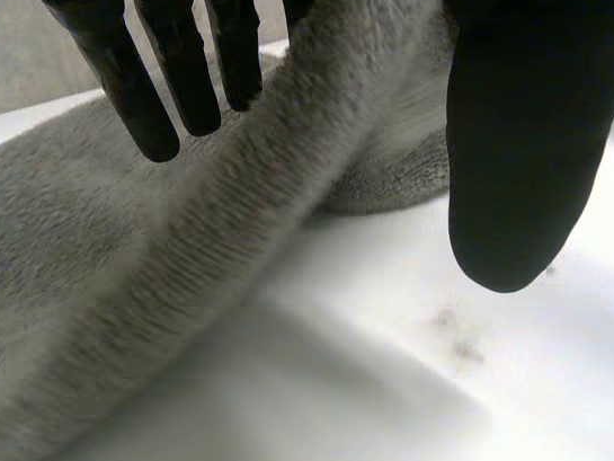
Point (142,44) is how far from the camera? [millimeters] 672 mm
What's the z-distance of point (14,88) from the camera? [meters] 0.598 m
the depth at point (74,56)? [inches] 24.7 in
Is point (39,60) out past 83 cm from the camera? No
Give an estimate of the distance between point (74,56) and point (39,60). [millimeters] 45 mm
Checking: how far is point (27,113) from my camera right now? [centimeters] 58.7 cm
